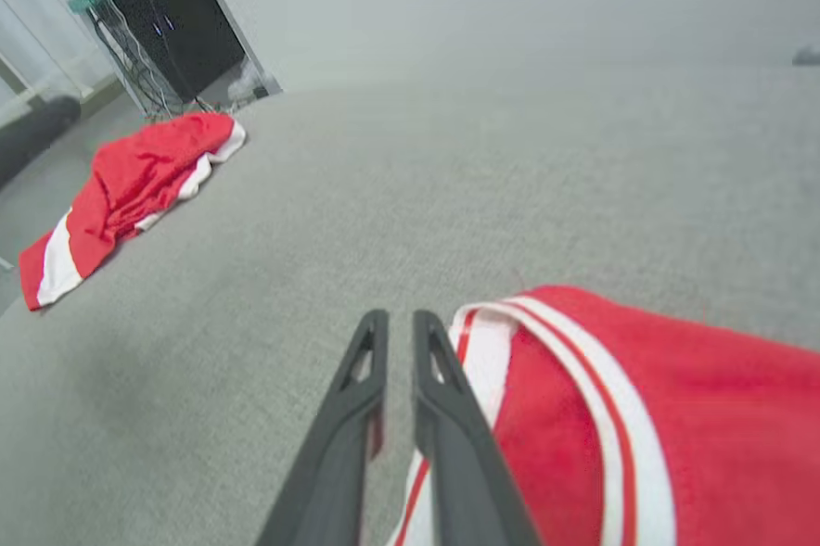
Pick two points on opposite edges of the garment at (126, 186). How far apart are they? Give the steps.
True span ≈ 24.1 cm
Endpoints: (20, 269), (221, 114)
Span in pixels = √((221 - 20)² + (269 - 114)²) = 254 px
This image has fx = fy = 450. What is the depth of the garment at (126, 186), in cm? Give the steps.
Depth = focal length × true span / span in pixels = 450 × 24.1 / 254 = 42.7 cm
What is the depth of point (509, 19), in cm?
61.3
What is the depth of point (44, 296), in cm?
38.5
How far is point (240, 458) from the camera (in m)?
0.205
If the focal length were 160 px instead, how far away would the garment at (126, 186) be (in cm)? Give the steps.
Depth = focal length × true span / span in pixels = 160 × 24.1 / 254 = 15.2 cm
